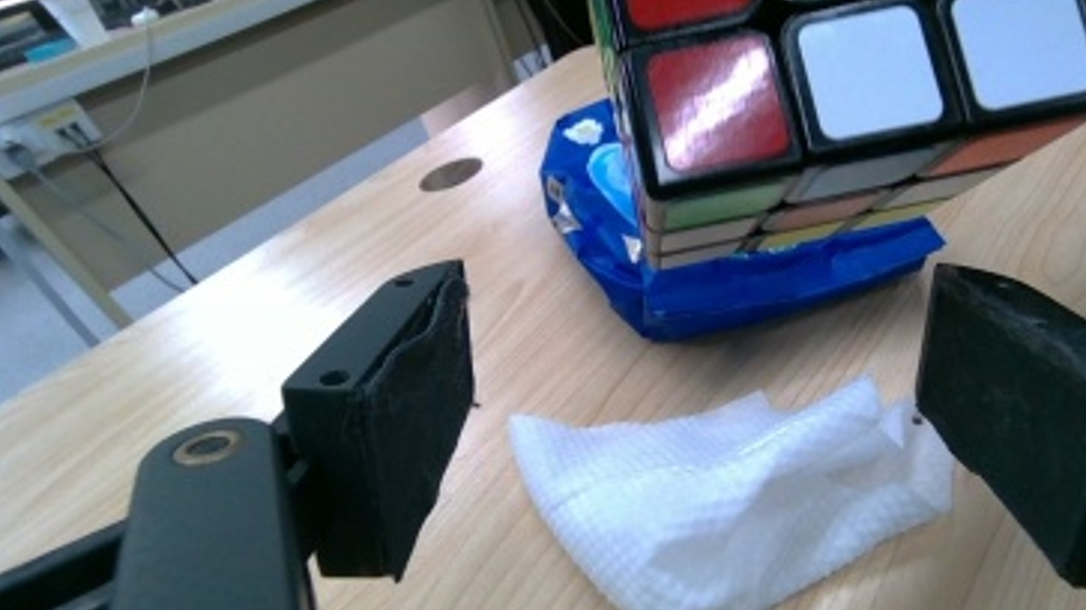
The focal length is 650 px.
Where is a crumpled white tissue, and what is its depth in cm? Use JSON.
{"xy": [731, 491], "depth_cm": 17.0}
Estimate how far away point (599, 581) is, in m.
0.18
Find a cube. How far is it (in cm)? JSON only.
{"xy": [836, 70], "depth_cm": 9.2}
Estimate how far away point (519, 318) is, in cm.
31.3
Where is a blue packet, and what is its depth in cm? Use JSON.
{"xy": [776, 285], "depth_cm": 23.8}
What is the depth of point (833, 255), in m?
0.24
